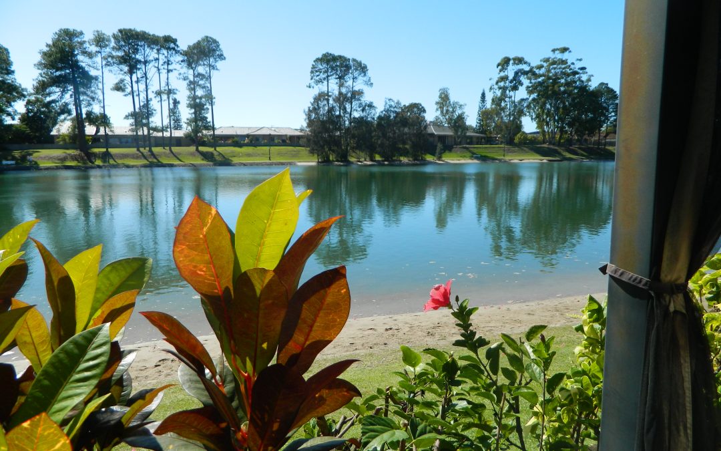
| depth of the green leafy shrub near (489, 391) | 2.4 metres |
